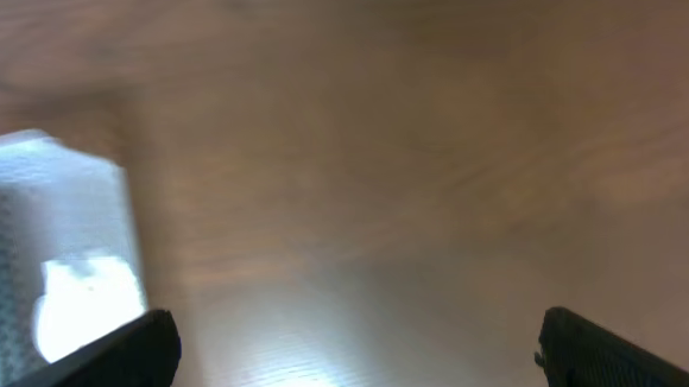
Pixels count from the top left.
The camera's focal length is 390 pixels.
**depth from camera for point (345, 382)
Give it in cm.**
34.5 cm.

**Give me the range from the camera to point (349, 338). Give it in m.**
0.347 m.

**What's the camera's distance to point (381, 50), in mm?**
357 mm.

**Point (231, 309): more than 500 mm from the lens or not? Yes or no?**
No.

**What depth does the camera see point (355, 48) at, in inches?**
14.1 in.

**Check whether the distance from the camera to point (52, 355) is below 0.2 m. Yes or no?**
No.

